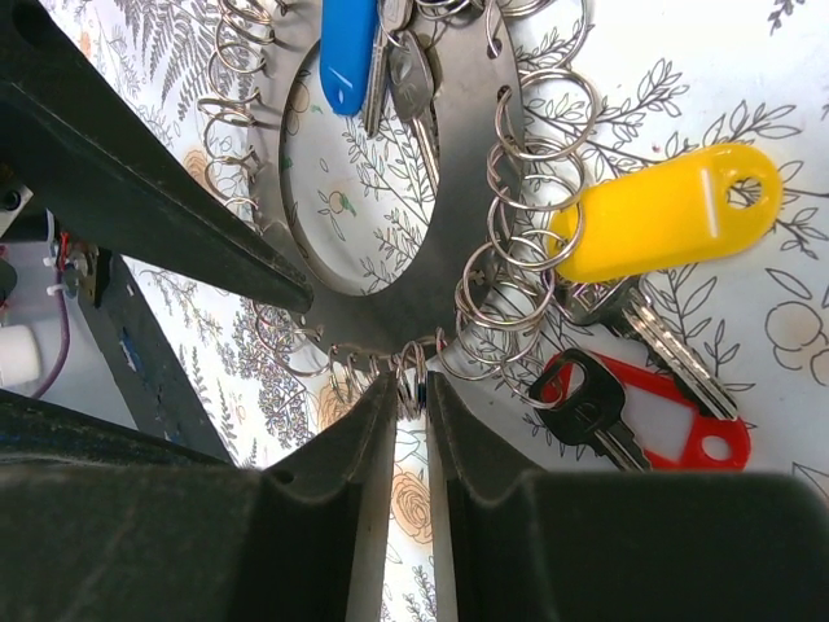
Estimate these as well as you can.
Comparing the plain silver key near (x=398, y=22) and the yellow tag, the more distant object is the plain silver key.
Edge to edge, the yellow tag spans 2.1 centimetres.
